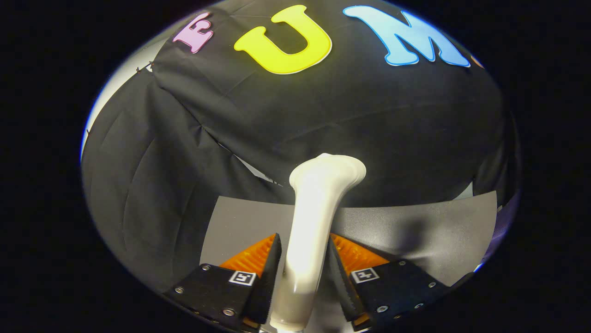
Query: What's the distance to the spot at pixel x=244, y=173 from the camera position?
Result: I'd estimate 0.802 metres.
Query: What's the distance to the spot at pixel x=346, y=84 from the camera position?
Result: I'd estimate 0.392 metres.
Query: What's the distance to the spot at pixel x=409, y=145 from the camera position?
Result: I'd estimate 0.467 metres.
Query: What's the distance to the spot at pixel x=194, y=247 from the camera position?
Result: I'd estimate 0.608 metres.
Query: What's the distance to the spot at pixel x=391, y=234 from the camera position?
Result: I'd estimate 0.123 metres.
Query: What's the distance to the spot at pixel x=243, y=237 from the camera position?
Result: I'd estimate 0.248 metres.
